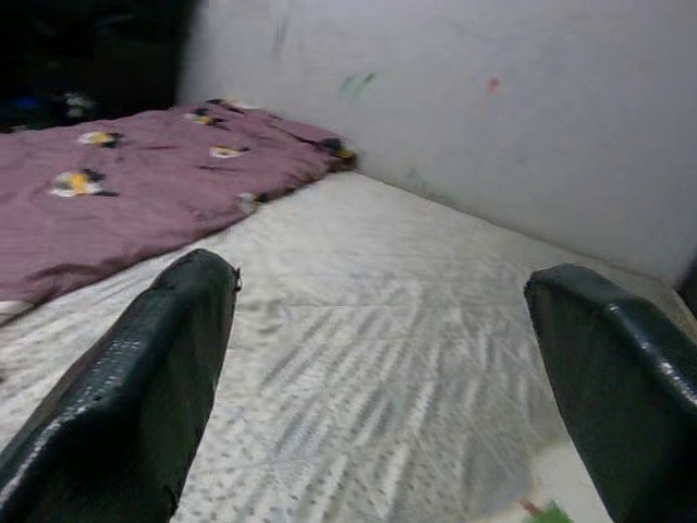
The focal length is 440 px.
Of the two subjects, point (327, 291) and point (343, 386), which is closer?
point (343, 386)

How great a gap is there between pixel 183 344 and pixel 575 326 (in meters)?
0.07

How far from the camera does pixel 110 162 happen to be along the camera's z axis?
1.07m

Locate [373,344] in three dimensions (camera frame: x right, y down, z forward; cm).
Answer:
(3.9, 14.5, 73.8)

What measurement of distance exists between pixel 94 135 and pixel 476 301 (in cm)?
108.6

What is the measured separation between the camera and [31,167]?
0.95 m

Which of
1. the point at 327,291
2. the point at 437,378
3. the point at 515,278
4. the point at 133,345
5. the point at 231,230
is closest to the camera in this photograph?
the point at 133,345

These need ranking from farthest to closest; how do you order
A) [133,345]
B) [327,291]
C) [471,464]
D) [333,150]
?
[333,150]
[327,291]
[471,464]
[133,345]

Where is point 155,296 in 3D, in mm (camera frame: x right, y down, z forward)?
(-32, 6, 72)

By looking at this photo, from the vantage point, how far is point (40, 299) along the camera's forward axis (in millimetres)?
629

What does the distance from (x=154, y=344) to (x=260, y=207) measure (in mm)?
1065

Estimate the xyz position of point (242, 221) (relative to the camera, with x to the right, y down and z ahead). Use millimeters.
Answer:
(-244, -82, 1011)

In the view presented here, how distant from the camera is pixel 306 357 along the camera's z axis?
0.67 meters

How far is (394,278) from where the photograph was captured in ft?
3.14

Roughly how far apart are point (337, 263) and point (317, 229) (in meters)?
0.16

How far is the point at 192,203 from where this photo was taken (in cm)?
97.6

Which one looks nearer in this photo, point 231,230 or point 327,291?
point 327,291

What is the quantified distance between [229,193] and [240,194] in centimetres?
2.6

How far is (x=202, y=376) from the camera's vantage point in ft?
0.27

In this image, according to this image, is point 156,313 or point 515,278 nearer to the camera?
point 156,313

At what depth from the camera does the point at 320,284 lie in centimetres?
86.1

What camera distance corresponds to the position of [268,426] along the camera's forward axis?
0.55 meters

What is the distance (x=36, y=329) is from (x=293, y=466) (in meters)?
0.39
